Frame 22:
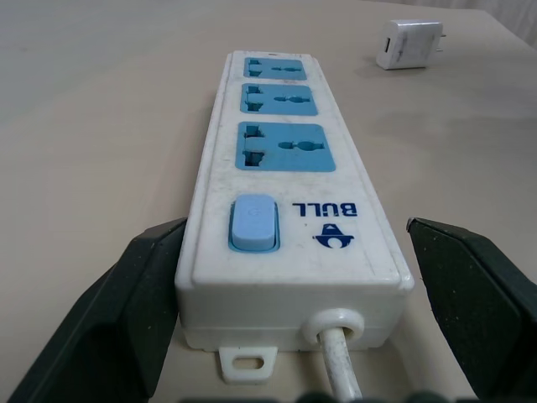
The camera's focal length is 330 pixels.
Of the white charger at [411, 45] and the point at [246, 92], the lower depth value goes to the point at [246, 92].
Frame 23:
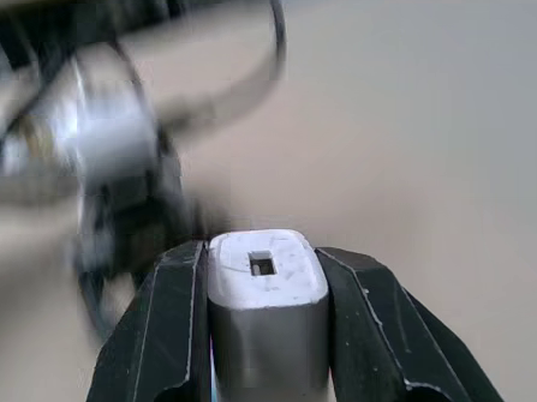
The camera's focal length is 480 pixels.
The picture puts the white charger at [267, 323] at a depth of 8.0 centimeters.
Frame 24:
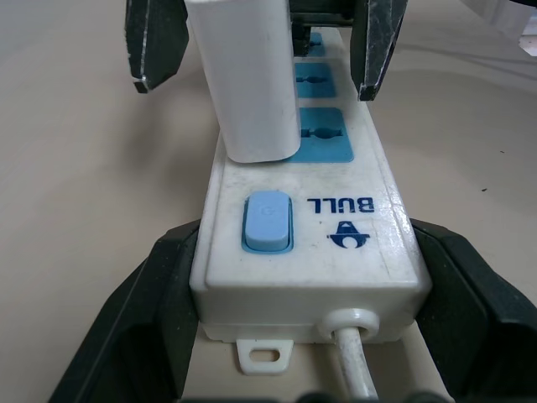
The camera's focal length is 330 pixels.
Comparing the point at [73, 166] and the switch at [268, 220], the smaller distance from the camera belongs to the switch at [268, 220].
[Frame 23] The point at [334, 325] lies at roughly 8.5 centimeters from the camera.
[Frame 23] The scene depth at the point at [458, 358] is 6.6 centimeters.
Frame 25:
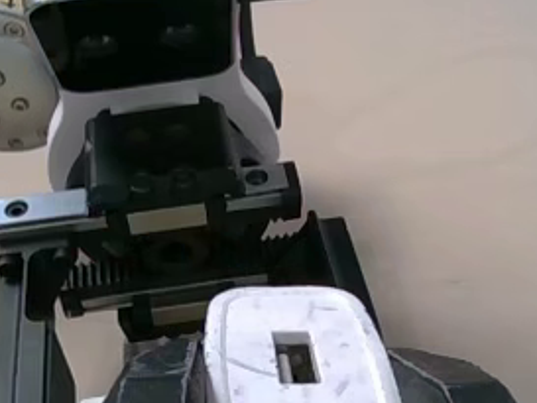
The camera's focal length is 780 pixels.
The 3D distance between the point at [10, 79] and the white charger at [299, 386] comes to 19.9 centimeters.
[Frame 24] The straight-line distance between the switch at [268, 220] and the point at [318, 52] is 11.1 centimeters.
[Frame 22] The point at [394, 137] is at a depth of 20.6 centimeters.
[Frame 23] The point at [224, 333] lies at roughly 8.1 centimeters from the camera.
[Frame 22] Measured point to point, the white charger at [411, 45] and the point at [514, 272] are 26.9 centimeters apart.
